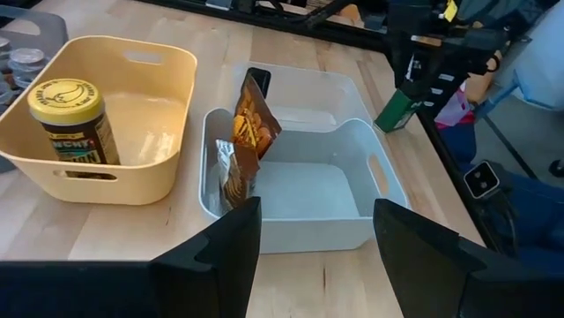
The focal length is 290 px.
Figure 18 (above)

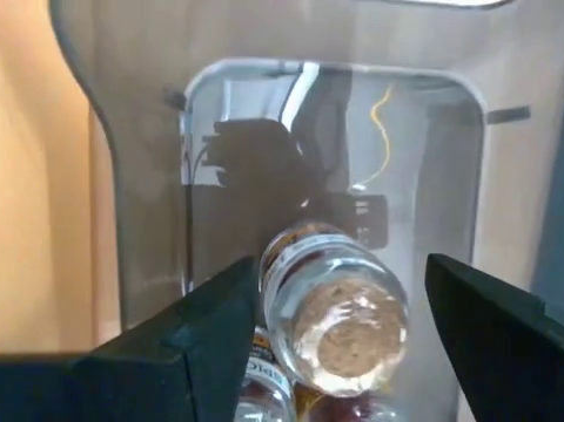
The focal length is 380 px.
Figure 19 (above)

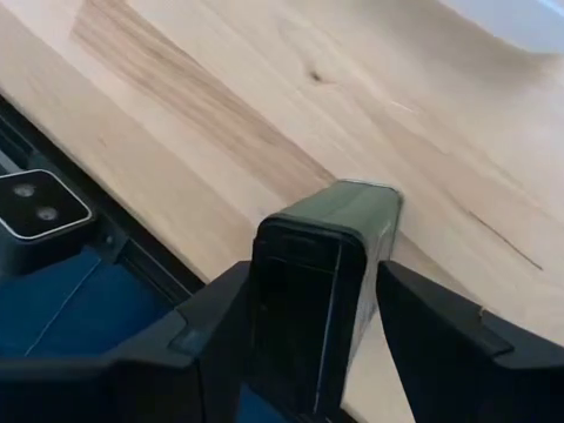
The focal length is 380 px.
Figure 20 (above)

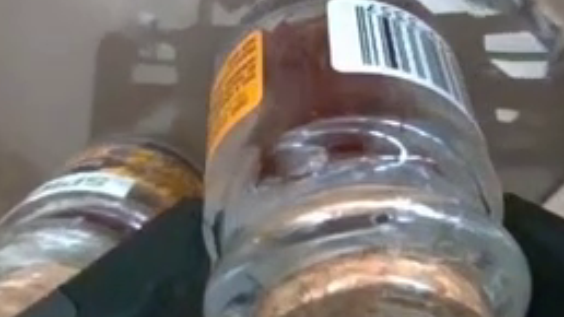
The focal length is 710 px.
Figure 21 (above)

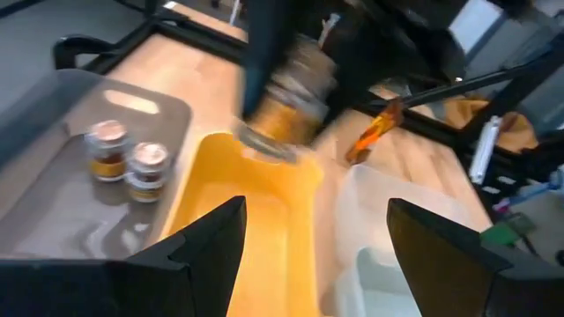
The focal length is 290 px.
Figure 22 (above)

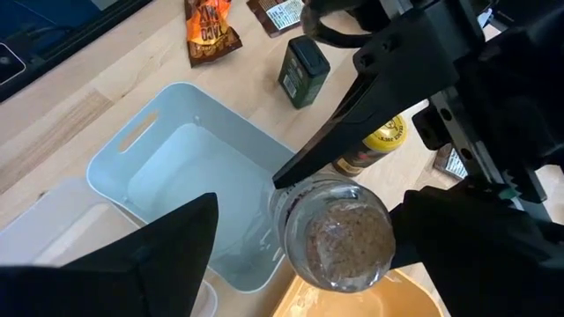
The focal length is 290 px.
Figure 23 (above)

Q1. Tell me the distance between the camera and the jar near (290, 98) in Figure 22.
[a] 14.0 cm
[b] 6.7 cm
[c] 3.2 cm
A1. [a]

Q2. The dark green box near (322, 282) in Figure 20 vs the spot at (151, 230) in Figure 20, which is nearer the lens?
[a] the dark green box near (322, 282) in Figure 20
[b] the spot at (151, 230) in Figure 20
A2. [a]

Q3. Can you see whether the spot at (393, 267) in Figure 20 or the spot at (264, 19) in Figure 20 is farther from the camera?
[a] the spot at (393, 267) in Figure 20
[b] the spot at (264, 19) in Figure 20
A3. [b]

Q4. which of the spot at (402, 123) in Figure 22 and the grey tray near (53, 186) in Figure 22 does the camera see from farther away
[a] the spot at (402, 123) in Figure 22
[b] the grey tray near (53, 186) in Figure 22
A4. [a]

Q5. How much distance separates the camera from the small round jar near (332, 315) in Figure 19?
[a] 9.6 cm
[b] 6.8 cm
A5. [a]

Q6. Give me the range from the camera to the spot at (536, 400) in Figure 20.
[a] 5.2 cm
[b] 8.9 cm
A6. [a]

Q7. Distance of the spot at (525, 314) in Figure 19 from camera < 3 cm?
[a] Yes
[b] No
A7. [b]

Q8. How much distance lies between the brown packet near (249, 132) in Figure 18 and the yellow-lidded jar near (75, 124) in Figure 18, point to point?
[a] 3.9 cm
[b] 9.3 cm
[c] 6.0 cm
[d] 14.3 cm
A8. [d]

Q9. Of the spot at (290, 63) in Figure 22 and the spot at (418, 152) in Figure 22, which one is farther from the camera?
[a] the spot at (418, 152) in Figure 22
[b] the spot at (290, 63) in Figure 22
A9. [a]

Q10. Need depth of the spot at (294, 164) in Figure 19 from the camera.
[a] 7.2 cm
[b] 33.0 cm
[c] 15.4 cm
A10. [c]

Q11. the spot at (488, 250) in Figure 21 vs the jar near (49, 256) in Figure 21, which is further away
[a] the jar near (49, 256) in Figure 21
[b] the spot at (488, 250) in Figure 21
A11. [a]

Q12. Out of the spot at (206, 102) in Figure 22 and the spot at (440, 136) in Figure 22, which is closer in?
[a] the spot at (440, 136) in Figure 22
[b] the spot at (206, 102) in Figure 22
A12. [b]

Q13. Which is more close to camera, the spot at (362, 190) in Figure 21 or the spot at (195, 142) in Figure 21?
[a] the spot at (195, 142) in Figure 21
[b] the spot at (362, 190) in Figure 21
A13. [b]

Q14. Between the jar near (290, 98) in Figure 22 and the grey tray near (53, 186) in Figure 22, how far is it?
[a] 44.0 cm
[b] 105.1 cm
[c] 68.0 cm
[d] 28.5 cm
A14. [d]

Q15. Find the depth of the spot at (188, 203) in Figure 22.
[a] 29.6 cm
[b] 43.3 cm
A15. [a]

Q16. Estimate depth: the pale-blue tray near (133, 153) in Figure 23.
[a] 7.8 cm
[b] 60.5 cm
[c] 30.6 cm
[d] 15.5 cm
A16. [c]

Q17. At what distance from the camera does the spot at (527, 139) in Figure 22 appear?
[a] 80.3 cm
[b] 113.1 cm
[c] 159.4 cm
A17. [b]

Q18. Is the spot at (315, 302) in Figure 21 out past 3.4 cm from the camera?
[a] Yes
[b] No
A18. [a]

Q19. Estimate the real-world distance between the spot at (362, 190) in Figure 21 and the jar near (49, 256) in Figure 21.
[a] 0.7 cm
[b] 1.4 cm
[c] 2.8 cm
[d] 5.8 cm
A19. [d]

